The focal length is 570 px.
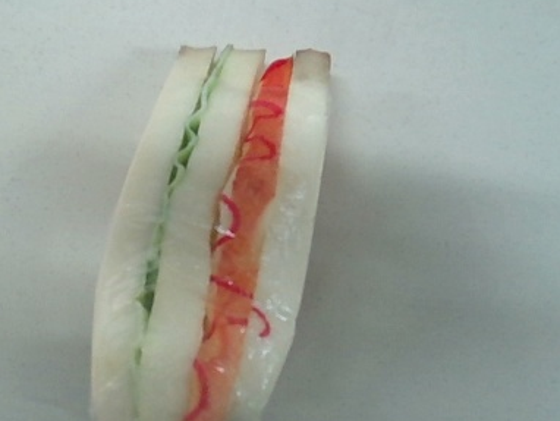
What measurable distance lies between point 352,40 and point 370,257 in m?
0.08

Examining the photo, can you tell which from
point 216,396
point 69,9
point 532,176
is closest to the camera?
point 216,396

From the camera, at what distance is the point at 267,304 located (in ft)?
0.42

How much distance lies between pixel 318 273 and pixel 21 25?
0.458 ft

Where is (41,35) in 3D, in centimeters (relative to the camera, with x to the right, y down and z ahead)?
(-8.2, -6.0, 19.1)

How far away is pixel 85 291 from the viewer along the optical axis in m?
0.22

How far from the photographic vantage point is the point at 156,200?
140 millimetres

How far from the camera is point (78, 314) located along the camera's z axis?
21.9 cm

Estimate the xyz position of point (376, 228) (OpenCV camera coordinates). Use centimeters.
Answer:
(3.6, 0.7, 21.9)

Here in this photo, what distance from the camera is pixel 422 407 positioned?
0.795 feet

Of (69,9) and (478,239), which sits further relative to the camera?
(478,239)

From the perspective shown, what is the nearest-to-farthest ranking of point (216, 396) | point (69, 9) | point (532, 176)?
point (216, 396), point (69, 9), point (532, 176)

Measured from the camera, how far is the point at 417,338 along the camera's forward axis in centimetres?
23.3

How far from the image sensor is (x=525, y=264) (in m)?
0.23

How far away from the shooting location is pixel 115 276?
0.13m

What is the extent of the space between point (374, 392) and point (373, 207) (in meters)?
0.08

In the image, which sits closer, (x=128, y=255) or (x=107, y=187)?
(x=128, y=255)

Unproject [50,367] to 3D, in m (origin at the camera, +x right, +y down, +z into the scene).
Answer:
(-0.095, 0.065, 0.225)

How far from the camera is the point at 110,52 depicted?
7.65 inches

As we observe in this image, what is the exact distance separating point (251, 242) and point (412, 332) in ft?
0.40

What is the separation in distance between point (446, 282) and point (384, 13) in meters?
0.10

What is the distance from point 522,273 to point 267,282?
0.14 metres

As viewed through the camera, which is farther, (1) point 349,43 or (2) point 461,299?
(2) point 461,299
